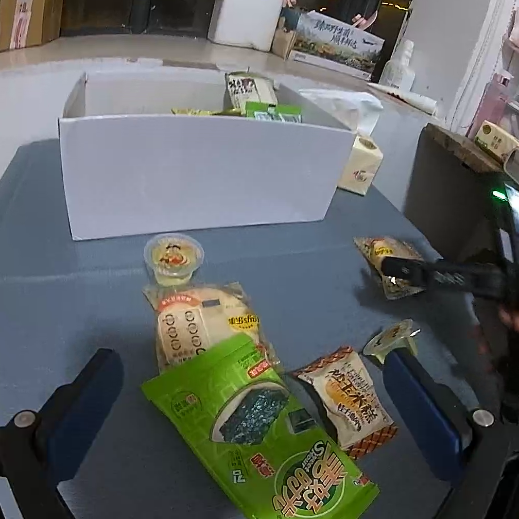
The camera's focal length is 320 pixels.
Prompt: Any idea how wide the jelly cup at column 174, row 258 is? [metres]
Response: About 0.046 m.

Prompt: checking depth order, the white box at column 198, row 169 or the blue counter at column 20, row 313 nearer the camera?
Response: The blue counter is nearer the lens.

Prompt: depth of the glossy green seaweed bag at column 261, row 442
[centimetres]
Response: About 16.0 cm from the camera.

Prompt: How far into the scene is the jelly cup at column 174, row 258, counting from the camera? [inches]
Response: That's 9.5 in.

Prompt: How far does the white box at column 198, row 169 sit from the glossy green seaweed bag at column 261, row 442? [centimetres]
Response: It's about 21.8 cm.

